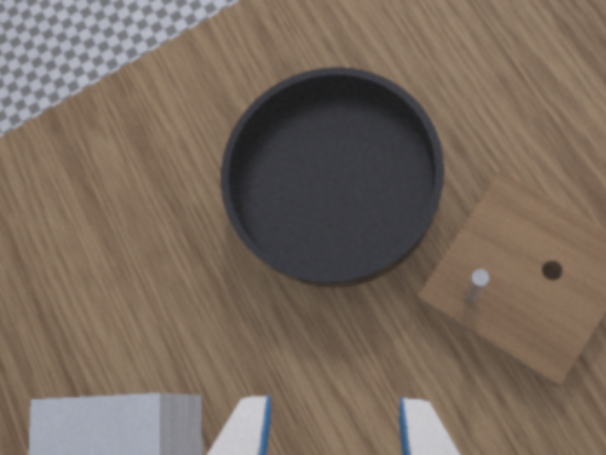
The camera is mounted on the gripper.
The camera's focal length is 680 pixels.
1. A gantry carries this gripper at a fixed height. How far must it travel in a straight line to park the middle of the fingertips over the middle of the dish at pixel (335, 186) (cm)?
9.9 cm
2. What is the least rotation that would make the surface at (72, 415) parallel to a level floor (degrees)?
0°
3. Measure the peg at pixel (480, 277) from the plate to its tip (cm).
4.2 cm
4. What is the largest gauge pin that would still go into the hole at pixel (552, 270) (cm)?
0.8 cm
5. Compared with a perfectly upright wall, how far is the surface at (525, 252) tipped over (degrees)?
90°
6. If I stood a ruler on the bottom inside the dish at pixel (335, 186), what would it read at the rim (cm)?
1.6 cm
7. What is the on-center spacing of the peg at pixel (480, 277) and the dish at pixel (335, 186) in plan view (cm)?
7.8 cm
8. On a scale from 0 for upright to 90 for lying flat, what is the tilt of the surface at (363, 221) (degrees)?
90°
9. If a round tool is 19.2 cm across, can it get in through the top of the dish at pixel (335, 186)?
no
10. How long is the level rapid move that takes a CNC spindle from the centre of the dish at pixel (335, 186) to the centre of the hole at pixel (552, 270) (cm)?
10.0 cm
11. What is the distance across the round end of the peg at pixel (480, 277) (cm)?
0.6 cm
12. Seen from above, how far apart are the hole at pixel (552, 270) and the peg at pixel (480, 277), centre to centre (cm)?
3.5 cm
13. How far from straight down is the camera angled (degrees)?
17°
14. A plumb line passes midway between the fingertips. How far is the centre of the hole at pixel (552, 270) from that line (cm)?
9.2 cm
